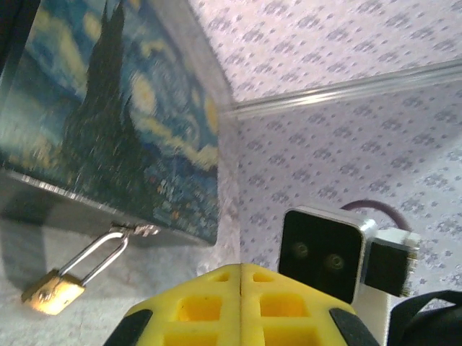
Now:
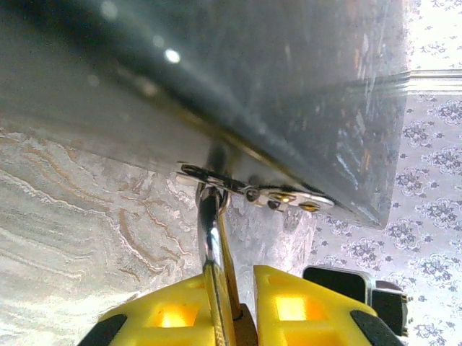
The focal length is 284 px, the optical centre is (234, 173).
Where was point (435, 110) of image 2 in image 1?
[306, 119]
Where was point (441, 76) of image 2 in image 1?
[302, 94]
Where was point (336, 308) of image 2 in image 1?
on the gripper
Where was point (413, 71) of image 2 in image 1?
[283, 94]
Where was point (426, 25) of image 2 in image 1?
[277, 63]
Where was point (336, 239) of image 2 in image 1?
[261, 235]
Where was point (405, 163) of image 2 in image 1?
[295, 163]
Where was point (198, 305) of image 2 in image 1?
on the gripper
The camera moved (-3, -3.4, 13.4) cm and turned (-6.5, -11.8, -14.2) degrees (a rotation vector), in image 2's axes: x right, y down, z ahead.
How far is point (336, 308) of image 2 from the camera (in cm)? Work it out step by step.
Same point in image 1: it moves with the camera, so can't triangulate
Estimated depth ~ 6.2 cm
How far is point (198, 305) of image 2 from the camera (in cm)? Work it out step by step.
Same point in image 1: it moves with the camera, so can't triangulate
Estimated depth ~ 6.8 cm
